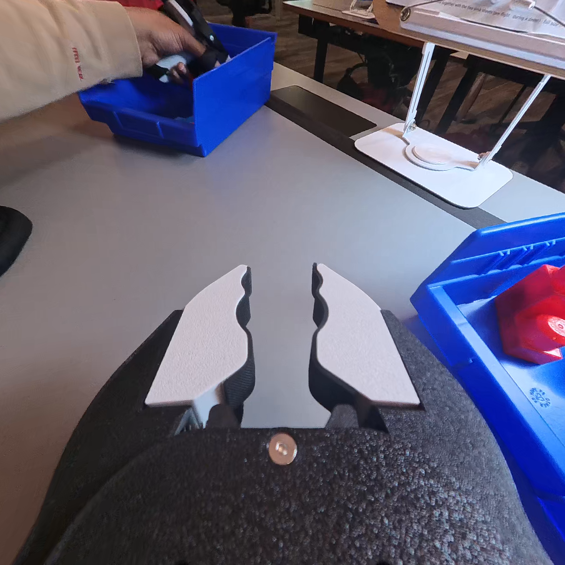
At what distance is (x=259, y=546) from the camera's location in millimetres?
38

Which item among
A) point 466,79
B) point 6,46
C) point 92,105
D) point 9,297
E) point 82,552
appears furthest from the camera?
point 466,79

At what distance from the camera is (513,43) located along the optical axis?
241 millimetres

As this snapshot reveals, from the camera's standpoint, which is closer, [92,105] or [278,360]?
[278,360]

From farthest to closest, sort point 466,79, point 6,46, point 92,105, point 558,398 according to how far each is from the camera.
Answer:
1. point 466,79
2. point 92,105
3. point 6,46
4. point 558,398

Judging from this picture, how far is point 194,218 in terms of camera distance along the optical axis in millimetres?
304

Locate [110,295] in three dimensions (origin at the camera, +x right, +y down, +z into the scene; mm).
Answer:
(-172, 13, 237)

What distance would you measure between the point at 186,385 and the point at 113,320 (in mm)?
204

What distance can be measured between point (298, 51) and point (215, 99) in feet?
13.746

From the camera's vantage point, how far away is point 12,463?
16.1cm

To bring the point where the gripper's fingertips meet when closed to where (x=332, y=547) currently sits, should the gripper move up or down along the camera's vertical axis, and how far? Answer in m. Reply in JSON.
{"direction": "down", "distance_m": 0.051}

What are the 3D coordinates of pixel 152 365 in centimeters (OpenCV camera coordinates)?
(-3.9, 2.5, 7.2)

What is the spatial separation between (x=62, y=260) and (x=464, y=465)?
35.2cm

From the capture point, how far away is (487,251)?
17.9 centimetres

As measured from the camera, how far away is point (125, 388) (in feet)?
0.214

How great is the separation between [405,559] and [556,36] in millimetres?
410

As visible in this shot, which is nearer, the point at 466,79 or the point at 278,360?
the point at 278,360

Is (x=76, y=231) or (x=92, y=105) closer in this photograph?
(x=76, y=231)

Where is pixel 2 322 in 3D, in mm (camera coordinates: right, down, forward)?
(-256, 36, 216)

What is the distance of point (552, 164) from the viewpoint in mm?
1717

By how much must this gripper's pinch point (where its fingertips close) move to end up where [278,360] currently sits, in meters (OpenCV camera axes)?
(-0.003, 0.076, 0.064)

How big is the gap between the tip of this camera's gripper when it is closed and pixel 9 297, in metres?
0.280

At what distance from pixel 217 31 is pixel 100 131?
0.297 meters

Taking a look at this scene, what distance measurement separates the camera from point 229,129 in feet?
1.370

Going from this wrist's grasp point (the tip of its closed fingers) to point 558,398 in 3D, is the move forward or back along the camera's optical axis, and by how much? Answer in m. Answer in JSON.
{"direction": "forward", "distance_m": 0.052}

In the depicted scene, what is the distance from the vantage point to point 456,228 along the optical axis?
313 millimetres

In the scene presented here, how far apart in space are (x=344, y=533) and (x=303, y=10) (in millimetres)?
2427
